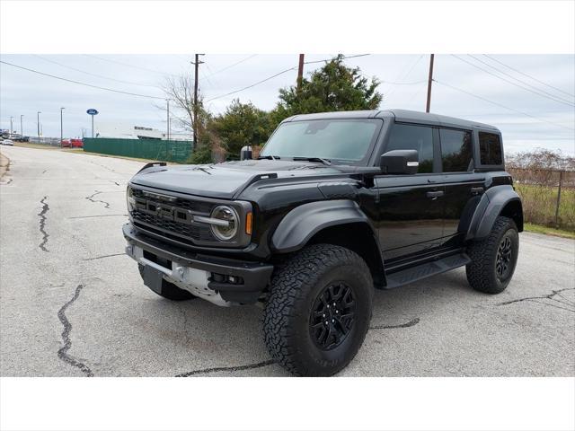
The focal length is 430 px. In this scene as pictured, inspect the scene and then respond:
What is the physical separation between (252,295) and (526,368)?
219cm

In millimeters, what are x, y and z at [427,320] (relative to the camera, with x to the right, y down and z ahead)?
(1337, 1002, 4152)

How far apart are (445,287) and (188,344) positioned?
318cm

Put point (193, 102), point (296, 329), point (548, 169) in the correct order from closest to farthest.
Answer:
1. point (296, 329)
2. point (548, 169)
3. point (193, 102)

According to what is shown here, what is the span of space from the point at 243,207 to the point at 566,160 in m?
11.7

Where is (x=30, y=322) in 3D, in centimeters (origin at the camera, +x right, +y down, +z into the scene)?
(-225, 94, 380)

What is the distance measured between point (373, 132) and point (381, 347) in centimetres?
184

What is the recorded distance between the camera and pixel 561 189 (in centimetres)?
1105

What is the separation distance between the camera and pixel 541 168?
457 inches

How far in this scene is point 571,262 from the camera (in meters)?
7.02

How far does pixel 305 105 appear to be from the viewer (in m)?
15.3

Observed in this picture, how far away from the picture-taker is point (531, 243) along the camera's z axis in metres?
8.63

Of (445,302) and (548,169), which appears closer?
(445,302)

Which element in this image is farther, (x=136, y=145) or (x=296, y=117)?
(x=136, y=145)

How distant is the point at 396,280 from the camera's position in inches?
147

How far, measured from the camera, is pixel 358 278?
10.3 ft

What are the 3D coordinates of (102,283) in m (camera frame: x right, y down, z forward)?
(-2.08, 0.76, 4.88)

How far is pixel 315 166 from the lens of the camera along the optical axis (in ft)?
12.1

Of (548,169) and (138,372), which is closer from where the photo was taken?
(138,372)

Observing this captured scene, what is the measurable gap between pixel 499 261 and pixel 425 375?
2505 millimetres

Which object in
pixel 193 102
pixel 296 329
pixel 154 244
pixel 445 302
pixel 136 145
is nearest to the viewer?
pixel 296 329

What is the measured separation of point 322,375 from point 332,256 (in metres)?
0.83

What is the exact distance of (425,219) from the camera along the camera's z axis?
4113 millimetres
